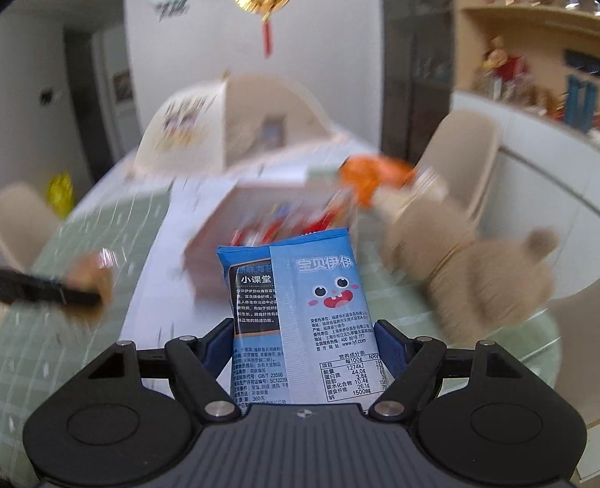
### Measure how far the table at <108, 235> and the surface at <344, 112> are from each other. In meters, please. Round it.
1.94 m

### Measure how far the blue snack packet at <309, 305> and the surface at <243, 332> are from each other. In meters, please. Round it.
0.03 m

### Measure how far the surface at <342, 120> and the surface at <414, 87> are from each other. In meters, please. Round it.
0.66 m

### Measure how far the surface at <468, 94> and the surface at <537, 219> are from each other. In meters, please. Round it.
0.66 m

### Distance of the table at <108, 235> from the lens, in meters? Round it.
0.50 m

